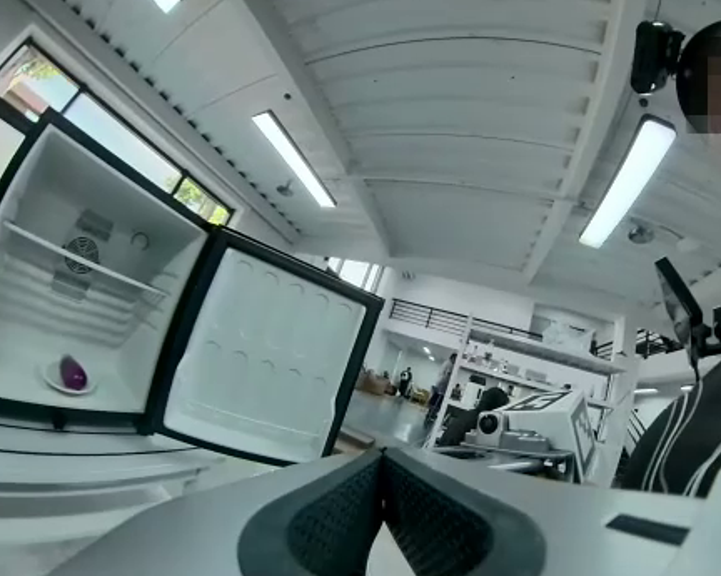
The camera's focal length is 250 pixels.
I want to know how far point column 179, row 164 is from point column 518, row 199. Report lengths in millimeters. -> 3934 millimeters
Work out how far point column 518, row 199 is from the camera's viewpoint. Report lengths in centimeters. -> 211 centimeters
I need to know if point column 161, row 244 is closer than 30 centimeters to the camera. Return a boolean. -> false
